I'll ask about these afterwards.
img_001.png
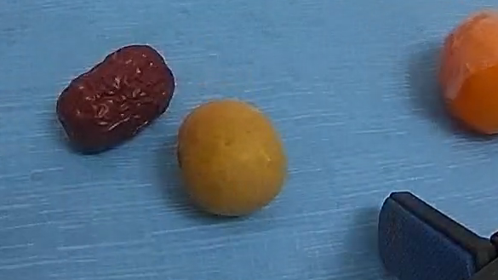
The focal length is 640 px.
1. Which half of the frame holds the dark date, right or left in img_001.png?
left
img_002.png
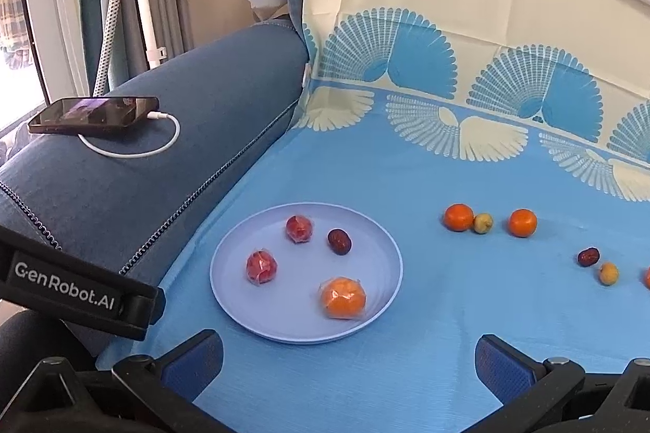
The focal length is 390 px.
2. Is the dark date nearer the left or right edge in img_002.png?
right
